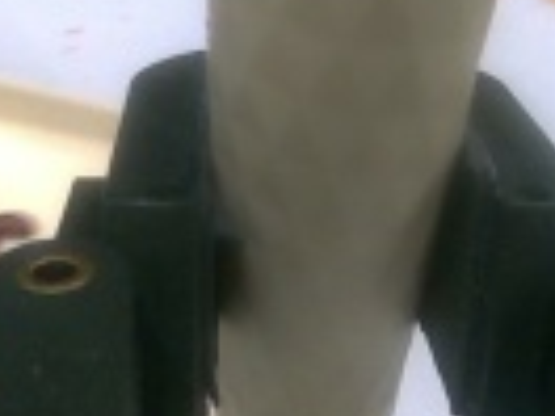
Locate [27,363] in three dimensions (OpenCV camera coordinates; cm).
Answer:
(-1.7, 1.0, 6.2)

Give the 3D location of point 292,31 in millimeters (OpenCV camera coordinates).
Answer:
(1, -14, 71)

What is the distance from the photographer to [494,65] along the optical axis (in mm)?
407

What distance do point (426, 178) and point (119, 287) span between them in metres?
0.03

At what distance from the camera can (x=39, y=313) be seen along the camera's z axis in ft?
0.22

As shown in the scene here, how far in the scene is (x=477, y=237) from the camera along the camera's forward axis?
0.268 feet

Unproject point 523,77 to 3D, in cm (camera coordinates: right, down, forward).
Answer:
(10.8, -5.8, 40.5)

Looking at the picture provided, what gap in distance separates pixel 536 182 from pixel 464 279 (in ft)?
0.04

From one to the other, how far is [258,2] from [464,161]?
0.086 ft

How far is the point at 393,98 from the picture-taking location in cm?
7.5

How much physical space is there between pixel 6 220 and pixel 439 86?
229mm

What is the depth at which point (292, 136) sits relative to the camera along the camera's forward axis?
0.08 metres

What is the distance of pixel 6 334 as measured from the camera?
6.5cm

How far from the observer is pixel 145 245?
0.08 metres

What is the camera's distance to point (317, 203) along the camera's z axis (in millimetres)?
83

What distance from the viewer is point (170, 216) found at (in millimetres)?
76

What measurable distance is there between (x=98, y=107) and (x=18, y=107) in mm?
27
